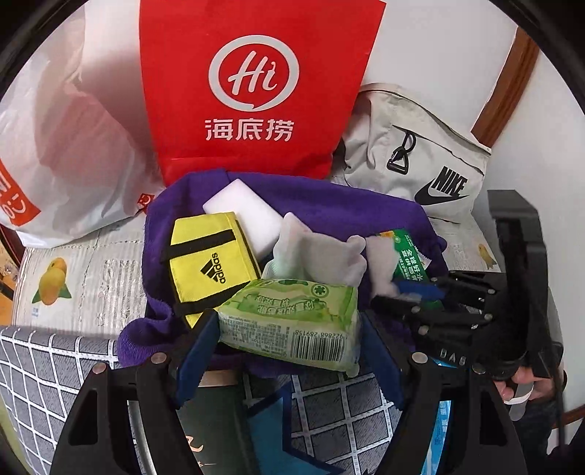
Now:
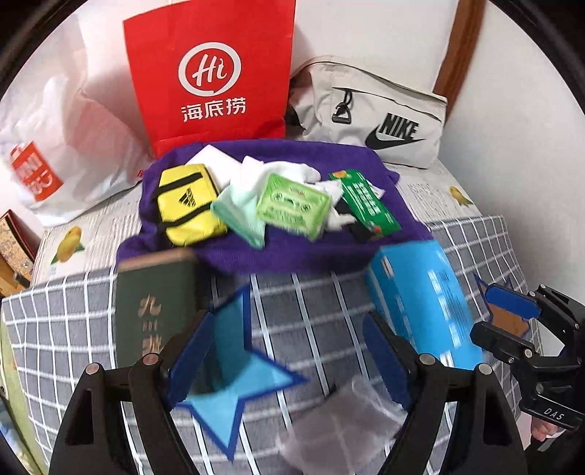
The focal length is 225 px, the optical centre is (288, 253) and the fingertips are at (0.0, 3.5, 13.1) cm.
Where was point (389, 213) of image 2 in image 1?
[433, 287]
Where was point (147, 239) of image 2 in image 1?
[159, 324]
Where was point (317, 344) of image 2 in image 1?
[356, 439]
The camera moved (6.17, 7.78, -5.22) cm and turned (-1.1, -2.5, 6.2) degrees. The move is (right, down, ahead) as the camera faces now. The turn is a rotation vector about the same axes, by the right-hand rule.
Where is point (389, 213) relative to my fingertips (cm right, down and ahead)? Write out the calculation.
In image 1: (433, 287)
Lens distortion: too large to triangulate
Depth by eye ≈ 28.8 cm
Right of the camera ≈ 14.0 cm
Down from the camera ≈ -5.7 cm
From the fingertips = (right, down, depth) − fingertips = (14.0, -5.7, 28.8) − (0.0, 3.5, 13.1) = (14.0, -9.2, 15.7) cm
Would closing now pinch that exact spot? no
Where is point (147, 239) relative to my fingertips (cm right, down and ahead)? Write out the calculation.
In image 1: (159, 324)
Lens distortion: too large to triangulate
Depth by eye ≈ 20.4 cm
Right of the camera ≈ -15.0 cm
Down from the camera ≈ -1.6 cm
From the fingertips = (right, down, depth) − fingertips = (-15.0, -1.6, 20.4) − (0.0, 3.5, 13.1) = (-15.0, -5.1, 7.3) cm
Would closing now pinch that exact spot? no
